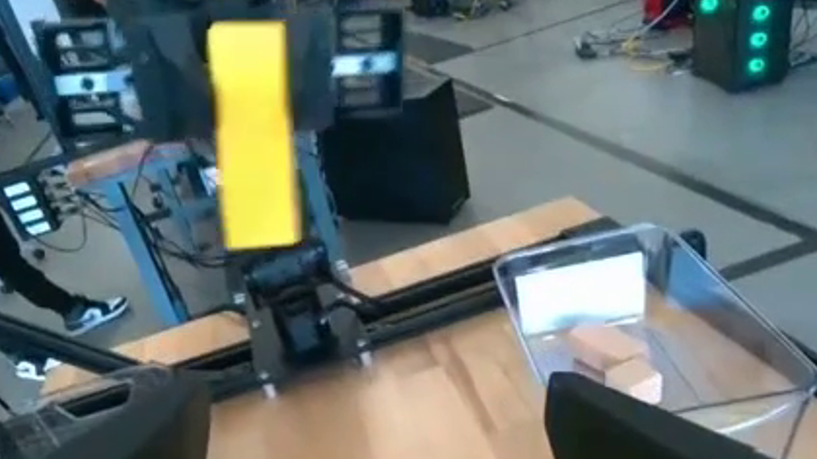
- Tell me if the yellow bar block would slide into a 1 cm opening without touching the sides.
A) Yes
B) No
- B)
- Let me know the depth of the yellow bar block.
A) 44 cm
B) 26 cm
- B)
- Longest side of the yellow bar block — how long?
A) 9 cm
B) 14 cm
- A)
